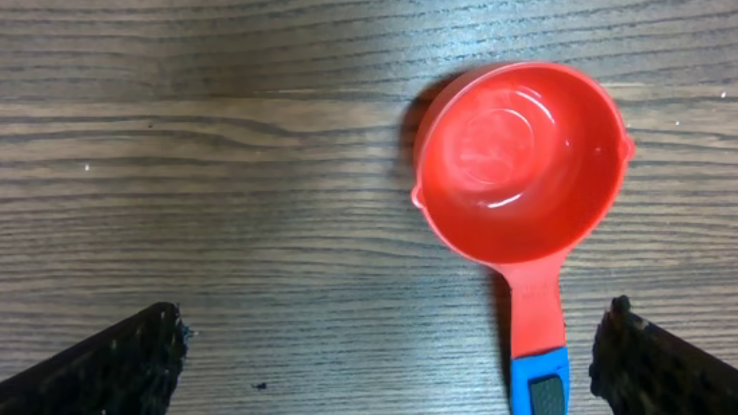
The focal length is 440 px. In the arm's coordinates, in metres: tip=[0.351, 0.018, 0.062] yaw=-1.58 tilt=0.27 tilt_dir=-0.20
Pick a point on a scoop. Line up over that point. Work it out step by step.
Scoop: at (525, 145)
Where the gripper would land: (384, 229)
Gap right in the picture ≈ 0.050 m
Gap up in the picture ≈ 0.032 m
Picture right, in the arm's axes = (cos(yaw), sin(yaw)) = (cos(-1.58), sin(-1.58)) = (-0.009, -1.000)
Picture up, in the arm's axes = (-sin(yaw), cos(yaw)) = (1.000, -0.009)
Move = gap right · picture right + gap up · picture up = 0.050 · (-0.009, -1.000) + 0.032 · (1.000, -0.009) = (0.032, -0.050) m
New position = tip + move = (0.351, 0.018) + (0.032, -0.050) = (0.383, -0.032) m
Length of the move = √(0.032² + (-0.050)²) = 0.059 m
Lined up before moving (within 0.02 m)? 0.059 ≥ 0.02, so no
